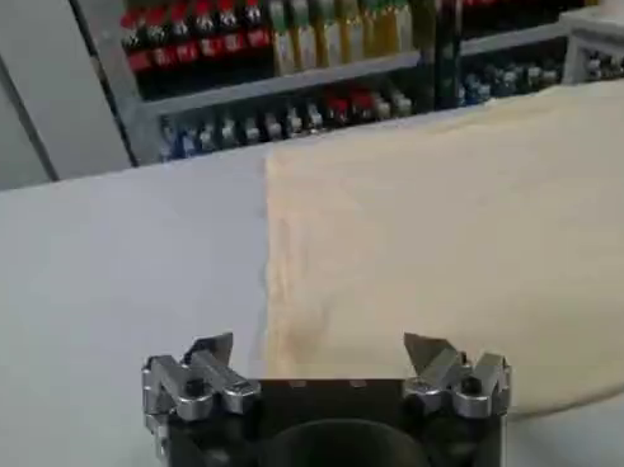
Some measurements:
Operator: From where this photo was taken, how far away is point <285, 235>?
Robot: 40.0 cm.
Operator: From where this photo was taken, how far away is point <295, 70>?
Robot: 128.2 cm.
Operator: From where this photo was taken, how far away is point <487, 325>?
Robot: 27.4 cm.
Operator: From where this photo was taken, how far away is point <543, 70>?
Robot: 139.3 cm.
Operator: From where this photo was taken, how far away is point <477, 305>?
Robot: 29.0 cm.
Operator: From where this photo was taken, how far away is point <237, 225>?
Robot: 42.9 cm.
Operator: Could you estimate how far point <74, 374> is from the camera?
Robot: I'd estimate 28.1 cm.
